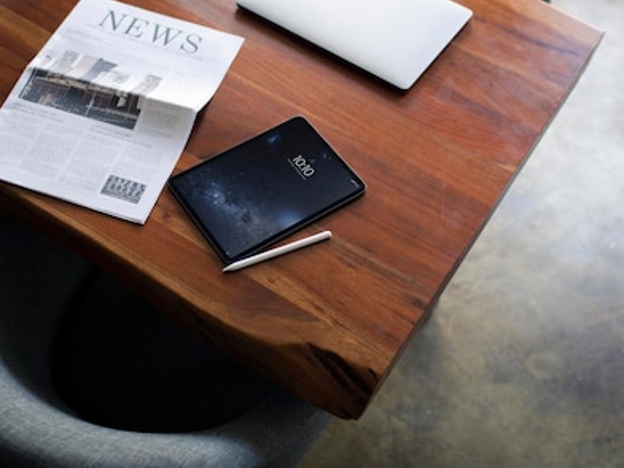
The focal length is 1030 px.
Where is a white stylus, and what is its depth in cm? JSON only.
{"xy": [279, 250], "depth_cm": 134.0}
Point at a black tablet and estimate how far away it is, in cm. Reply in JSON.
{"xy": [265, 188], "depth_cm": 139.3}
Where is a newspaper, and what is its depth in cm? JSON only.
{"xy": [104, 109], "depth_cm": 146.9}
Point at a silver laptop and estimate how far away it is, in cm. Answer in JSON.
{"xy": [357, 10], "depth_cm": 157.4}
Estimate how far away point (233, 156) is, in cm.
141.7
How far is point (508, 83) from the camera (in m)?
1.535
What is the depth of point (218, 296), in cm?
130.4
